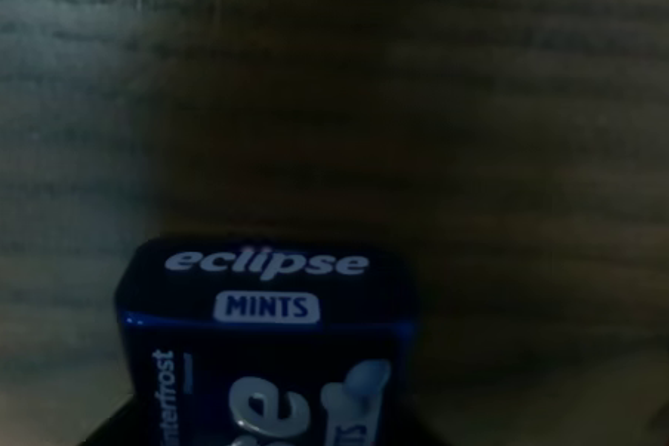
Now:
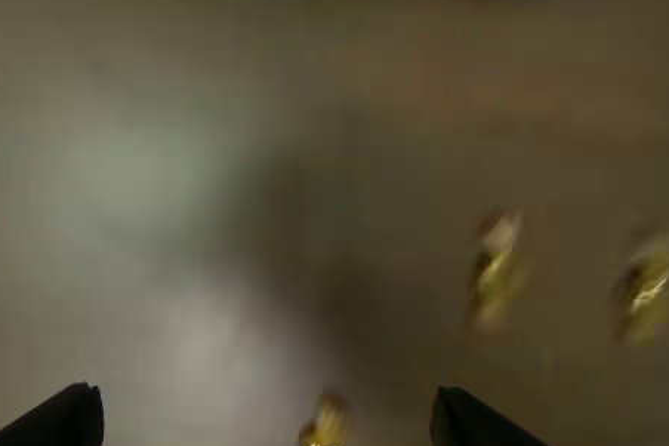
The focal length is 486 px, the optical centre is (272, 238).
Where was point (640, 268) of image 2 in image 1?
out of view
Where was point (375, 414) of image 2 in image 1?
out of view
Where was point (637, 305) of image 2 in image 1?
out of view
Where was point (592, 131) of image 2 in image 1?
out of view
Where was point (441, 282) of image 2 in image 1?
out of view
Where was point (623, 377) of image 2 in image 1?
out of view
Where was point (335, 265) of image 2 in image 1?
out of view
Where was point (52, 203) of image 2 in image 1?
out of view
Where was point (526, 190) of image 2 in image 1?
out of view
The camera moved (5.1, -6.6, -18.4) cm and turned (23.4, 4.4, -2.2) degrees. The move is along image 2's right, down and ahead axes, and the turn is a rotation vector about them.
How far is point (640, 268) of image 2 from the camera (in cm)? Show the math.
In image 1: out of view, so can't triangulate
Depth: about 26.2 cm
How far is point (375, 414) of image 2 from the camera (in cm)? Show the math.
In image 1: out of view, so can't triangulate
Depth: about 26.0 cm
